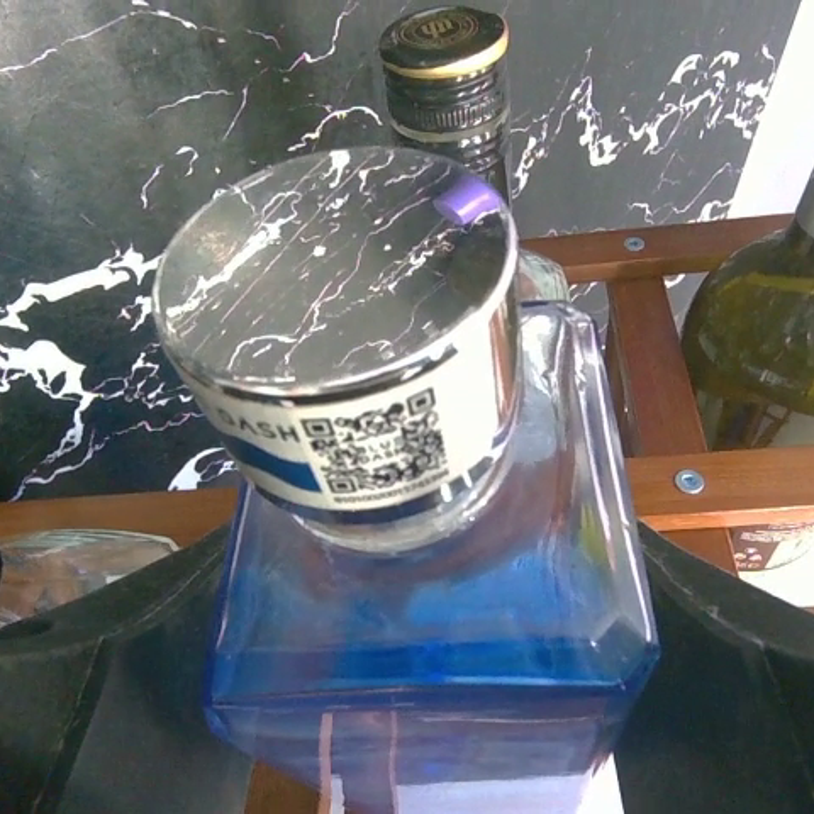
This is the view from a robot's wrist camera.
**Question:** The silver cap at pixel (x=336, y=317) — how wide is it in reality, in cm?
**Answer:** 3.5 centimeters

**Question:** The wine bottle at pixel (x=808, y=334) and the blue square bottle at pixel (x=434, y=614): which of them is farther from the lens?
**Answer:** The wine bottle

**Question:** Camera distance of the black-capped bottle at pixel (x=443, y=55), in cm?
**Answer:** 13.9 centimeters

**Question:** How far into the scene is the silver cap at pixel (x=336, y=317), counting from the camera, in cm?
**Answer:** 6.1 centimeters

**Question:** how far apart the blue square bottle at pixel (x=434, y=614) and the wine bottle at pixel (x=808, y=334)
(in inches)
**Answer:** 6.5 inches

